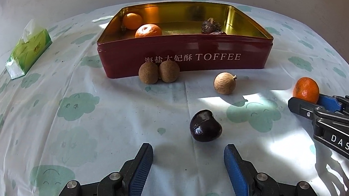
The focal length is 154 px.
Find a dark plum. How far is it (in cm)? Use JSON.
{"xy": [205, 126], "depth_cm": 12.2}
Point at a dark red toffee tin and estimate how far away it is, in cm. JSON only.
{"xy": [187, 60], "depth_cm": 18.0}
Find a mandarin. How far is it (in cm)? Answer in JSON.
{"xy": [306, 90], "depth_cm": 14.1}
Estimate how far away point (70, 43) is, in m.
0.257
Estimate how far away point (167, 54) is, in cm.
17.0
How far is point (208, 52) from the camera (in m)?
0.176
